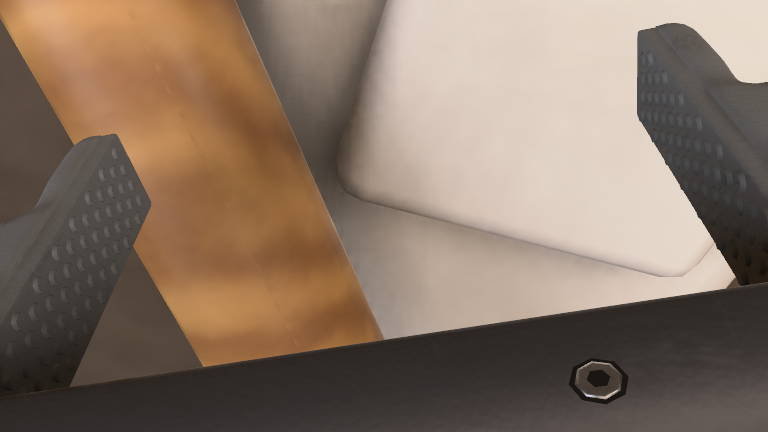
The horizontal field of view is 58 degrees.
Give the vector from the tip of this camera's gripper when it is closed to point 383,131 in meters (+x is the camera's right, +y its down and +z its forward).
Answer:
(0.002, -0.012, 0.109)

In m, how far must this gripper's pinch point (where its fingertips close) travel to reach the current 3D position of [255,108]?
0.09

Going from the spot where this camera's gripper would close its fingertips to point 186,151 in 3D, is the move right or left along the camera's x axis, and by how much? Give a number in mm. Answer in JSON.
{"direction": "left", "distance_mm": 59}

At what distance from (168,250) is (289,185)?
4.5 cm

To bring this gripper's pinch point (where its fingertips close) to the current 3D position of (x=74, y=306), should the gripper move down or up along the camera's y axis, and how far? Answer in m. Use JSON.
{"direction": "down", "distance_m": 0.036}

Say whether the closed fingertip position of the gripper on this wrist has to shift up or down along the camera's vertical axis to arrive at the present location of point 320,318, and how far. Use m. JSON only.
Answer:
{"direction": "down", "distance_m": 0.057}

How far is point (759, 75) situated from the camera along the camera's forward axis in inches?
9.73

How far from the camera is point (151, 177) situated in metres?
0.22

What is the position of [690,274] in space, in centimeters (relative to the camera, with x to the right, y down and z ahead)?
(15.1, 2.9, 34.4)

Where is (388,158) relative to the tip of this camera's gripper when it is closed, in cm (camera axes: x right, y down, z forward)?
(0.4, -0.2, 11.5)

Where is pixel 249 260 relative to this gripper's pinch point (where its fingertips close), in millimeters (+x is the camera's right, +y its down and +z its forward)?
(-43, 35, 80)

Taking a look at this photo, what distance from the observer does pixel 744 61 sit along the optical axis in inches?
9.60

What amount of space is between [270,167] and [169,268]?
0.05 metres

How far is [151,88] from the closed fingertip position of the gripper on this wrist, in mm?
88

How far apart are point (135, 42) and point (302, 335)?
0.11m

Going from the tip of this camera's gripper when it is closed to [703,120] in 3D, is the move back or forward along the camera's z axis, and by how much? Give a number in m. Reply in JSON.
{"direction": "back", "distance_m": 0.041}

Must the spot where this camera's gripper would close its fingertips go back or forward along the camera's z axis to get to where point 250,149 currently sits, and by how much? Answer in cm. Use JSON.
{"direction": "forward", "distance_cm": 7.3}

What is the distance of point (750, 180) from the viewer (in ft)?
0.32

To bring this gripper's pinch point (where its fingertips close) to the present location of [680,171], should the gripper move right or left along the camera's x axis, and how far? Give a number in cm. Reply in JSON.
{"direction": "right", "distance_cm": 5.6}

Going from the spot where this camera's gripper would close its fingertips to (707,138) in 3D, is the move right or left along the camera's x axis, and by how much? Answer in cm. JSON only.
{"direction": "right", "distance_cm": 5.3}
